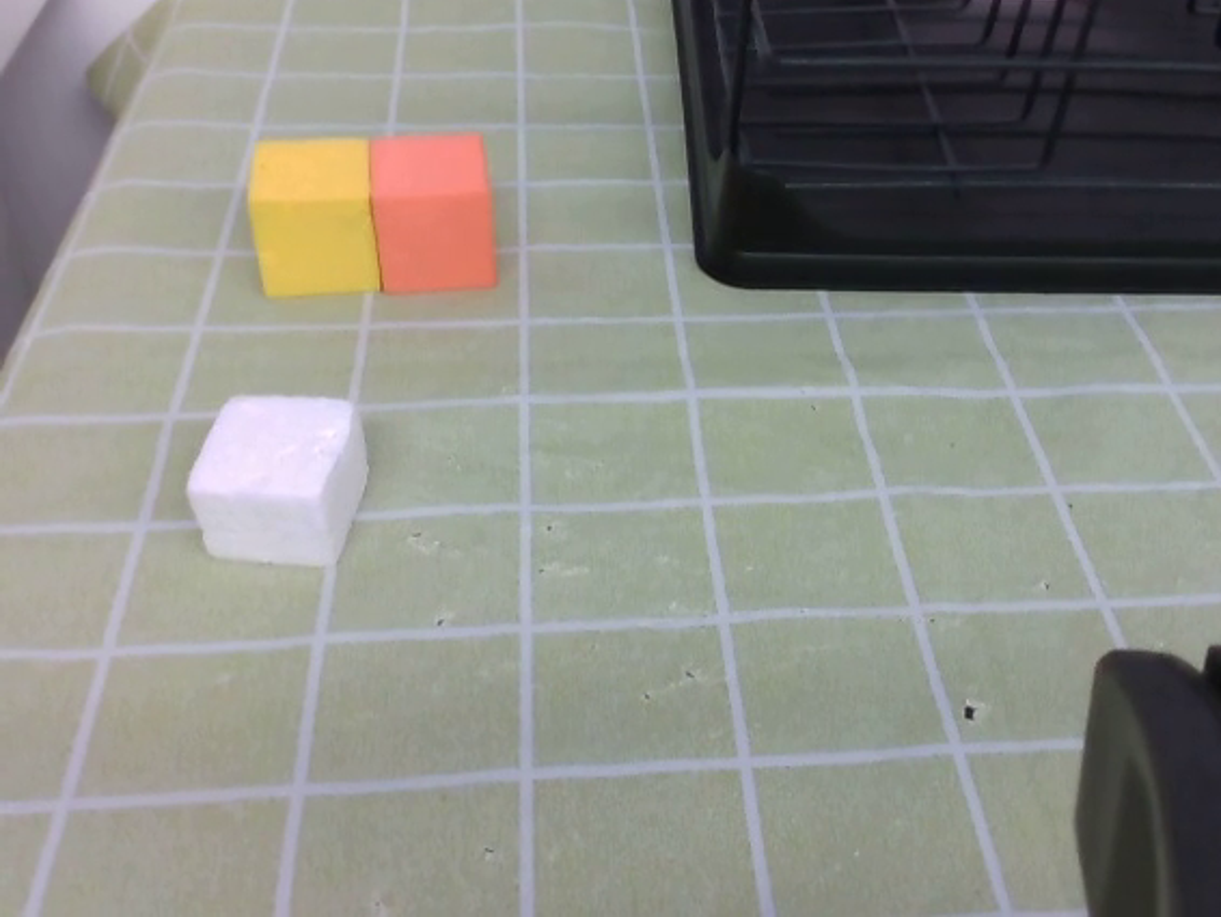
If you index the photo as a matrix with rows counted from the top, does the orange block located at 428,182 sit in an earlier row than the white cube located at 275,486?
yes
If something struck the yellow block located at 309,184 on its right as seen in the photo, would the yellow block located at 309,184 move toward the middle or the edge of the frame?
the edge
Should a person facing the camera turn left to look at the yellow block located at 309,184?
no
